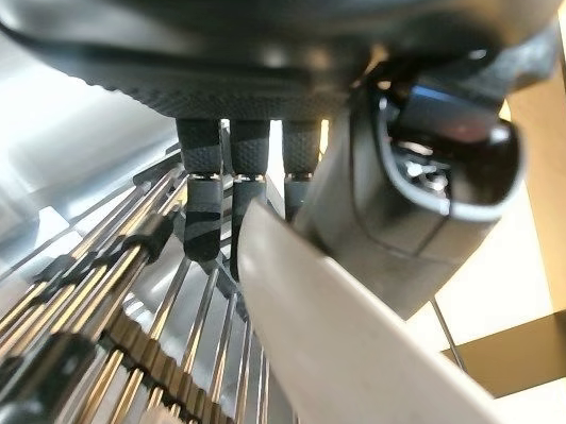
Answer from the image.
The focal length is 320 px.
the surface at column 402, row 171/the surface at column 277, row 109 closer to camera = surface at column 402, row 171
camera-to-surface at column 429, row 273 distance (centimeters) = 6.2
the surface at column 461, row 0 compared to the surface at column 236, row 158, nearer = surface at column 461, row 0
